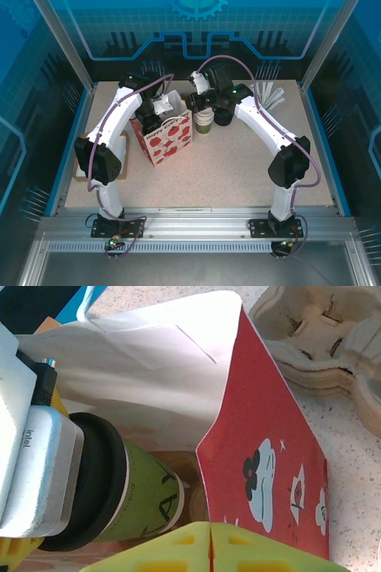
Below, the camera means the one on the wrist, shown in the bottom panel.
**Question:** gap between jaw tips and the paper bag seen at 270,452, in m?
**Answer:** 0.060 metres.

